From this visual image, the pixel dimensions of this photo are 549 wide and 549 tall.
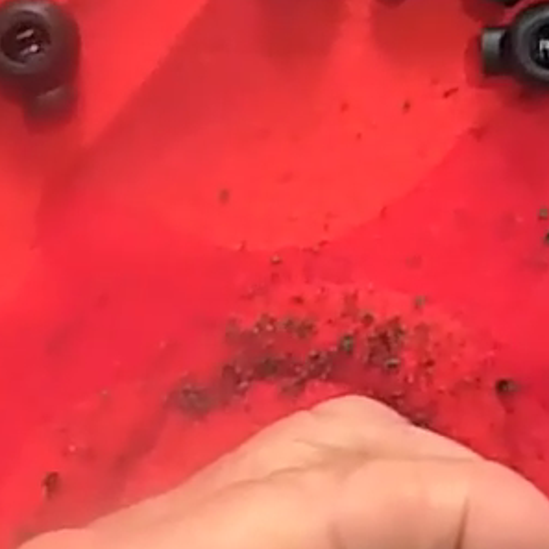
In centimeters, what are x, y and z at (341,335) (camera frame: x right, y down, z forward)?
(1.2, 1.1, 19.4)

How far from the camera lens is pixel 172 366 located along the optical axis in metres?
0.194

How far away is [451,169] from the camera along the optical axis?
7.47 inches

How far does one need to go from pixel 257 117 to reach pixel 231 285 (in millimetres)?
31

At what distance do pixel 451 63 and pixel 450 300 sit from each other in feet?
0.143

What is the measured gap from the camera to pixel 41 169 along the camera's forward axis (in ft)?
0.610

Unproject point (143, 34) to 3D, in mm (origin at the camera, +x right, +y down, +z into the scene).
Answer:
(-23, -42, 182)

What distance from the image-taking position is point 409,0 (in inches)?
7.21

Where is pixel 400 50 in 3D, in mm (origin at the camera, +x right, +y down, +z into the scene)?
(23, -40, 184)

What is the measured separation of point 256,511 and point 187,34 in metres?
0.083

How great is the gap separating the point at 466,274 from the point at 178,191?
0.182 feet

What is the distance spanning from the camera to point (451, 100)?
187 mm

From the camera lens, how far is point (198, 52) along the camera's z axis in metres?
0.183

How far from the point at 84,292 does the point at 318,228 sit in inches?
1.73

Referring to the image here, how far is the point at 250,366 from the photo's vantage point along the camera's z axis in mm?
195

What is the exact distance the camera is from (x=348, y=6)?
182mm

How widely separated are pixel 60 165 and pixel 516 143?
8.3 centimetres

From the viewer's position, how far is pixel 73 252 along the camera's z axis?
18.9cm
